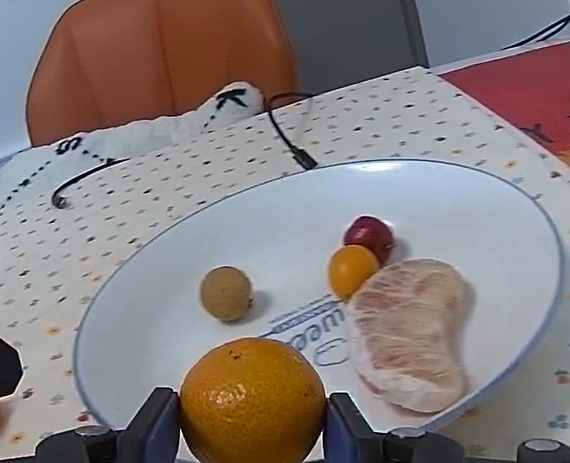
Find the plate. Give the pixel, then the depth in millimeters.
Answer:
(531,220), 249 millimeters

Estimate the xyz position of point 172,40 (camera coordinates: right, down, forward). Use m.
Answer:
(-0.180, -0.310, 0.970)

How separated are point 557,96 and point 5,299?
17.47 inches

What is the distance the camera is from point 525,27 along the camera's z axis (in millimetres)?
1224

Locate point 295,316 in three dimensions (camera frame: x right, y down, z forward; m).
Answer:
(0.005, 0.040, 0.290)

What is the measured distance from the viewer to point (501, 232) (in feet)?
0.86

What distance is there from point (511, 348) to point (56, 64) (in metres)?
0.96

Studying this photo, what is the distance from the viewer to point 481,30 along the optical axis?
1436mm

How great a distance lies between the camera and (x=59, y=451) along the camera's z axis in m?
0.08

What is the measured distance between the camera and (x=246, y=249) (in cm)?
33.1

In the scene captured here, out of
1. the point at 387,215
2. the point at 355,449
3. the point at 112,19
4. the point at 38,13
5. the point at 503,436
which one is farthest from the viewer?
the point at 38,13

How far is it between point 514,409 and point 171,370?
5.86 inches

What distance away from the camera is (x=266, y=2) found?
0.85 m

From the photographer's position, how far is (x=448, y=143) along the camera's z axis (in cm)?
42.7

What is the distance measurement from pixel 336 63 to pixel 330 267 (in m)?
1.64

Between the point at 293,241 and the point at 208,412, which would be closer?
the point at 208,412

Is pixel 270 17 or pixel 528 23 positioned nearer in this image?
pixel 270 17

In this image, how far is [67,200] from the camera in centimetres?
54.5
